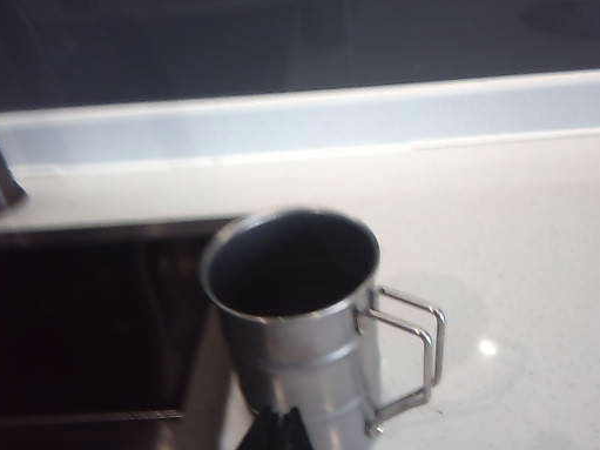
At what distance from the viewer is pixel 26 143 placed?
1.766 feet

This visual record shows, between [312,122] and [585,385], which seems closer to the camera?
[585,385]

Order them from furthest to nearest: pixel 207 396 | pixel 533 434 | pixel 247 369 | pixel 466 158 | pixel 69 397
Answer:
pixel 466 158 > pixel 69 397 > pixel 207 396 > pixel 533 434 > pixel 247 369

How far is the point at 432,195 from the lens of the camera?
0.441 meters

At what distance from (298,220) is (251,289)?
1.58 inches

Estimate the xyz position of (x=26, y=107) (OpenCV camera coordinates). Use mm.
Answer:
(-264, -114, 537)

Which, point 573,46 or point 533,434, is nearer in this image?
point 533,434

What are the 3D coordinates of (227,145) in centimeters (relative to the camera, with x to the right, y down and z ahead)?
(-7.1, -7.8, 52.5)

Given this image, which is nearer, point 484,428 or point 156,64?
point 484,428

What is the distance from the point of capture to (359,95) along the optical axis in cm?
49.3

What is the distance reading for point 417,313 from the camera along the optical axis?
33.5cm

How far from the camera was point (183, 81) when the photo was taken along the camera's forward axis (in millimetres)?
515

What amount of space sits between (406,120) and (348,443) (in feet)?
1.079

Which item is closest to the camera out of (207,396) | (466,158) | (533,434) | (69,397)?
(533,434)

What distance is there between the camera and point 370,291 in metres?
0.209

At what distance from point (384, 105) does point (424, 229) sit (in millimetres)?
146

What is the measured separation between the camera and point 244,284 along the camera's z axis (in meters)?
0.253

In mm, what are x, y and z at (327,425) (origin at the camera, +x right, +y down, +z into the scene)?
(12, 89, 238)

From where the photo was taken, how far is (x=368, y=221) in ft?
1.386

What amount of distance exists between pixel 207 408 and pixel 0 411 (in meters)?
0.235

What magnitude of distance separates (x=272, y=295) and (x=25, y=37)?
385 mm

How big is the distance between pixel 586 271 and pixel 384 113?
0.232m

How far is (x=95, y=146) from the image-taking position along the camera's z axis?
53.5 cm
